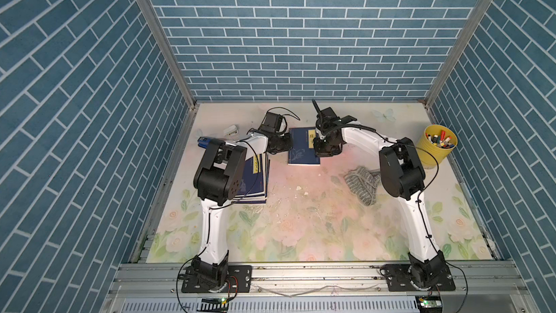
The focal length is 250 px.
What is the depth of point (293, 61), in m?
1.09
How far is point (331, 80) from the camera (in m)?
1.15
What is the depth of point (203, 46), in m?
1.04
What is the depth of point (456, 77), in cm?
106.6
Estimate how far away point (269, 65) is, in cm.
110.1
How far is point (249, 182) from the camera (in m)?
0.91
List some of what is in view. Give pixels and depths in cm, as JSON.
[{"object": "aluminium base rail", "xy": [149, 281], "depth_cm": 76.4}, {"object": "pens in cup", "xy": [440, 141], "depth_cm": 95.9}]
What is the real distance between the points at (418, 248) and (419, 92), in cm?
81.1
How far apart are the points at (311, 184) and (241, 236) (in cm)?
30.4
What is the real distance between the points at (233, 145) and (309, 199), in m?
0.43
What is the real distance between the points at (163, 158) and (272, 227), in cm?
54.8
